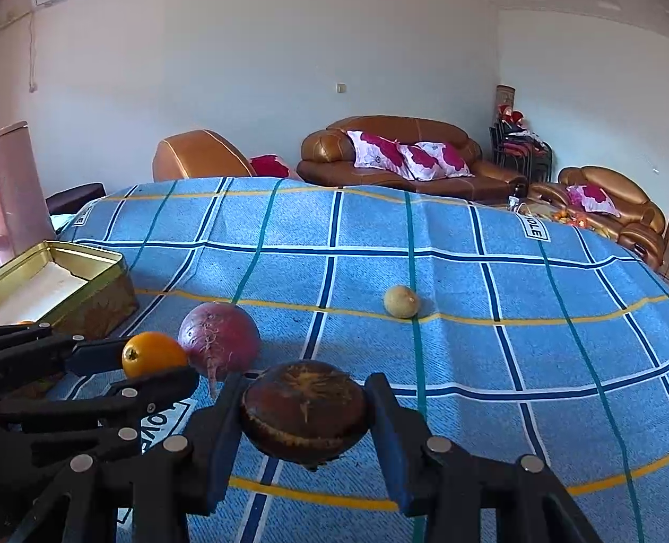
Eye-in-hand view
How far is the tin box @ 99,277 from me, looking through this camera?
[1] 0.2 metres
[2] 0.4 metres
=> 1
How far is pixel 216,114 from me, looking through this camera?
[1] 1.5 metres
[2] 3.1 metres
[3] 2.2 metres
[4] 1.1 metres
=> 3
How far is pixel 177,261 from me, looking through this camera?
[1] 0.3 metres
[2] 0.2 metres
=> 1
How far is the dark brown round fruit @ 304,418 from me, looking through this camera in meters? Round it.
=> 0.1 metres
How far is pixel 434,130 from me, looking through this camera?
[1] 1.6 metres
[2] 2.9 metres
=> 2
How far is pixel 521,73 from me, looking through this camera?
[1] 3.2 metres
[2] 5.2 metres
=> 1
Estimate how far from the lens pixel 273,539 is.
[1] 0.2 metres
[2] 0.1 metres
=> 2
